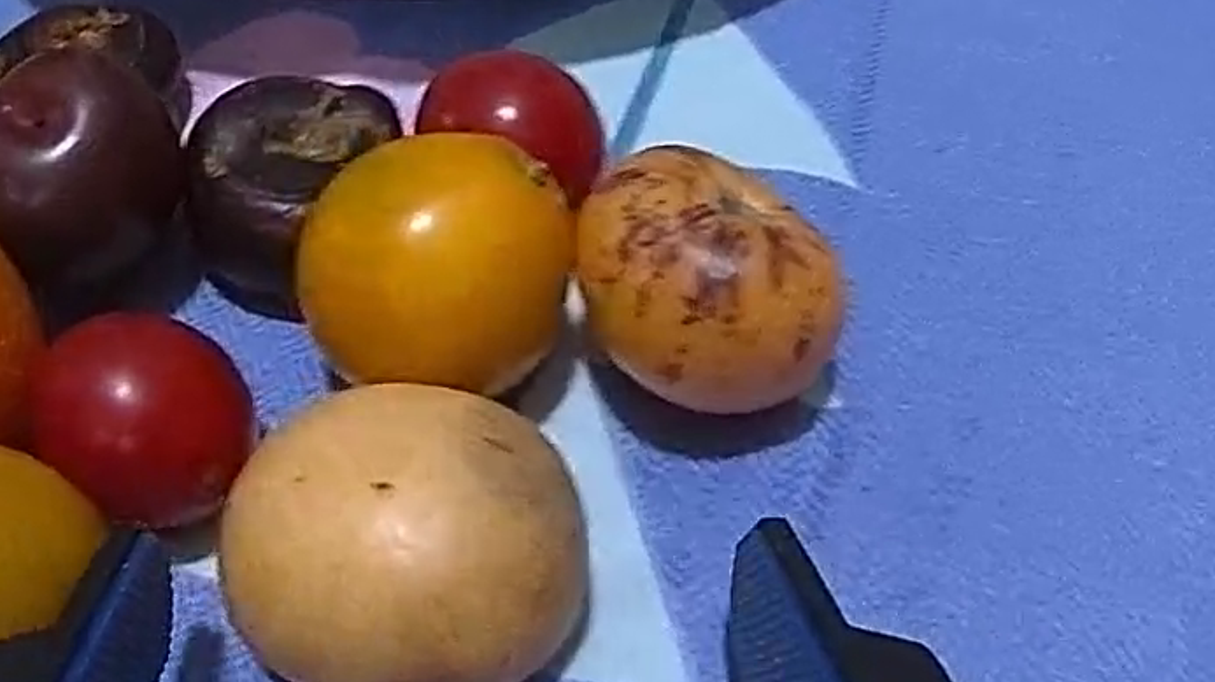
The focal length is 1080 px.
**Question:** On a mirror-reversed display of this view, which side of the speckled orange-red fruit at (709, 277) would the smooth pale tan round fruit at (400, 547) show up on, left or right?
**Answer:** right

**Question:** Suppose someone at the camera is told the smooth pale tan round fruit at (400, 547) is leftward of the speckled orange-red fruit at (709, 277). Were they told the truth?
**Answer:** yes

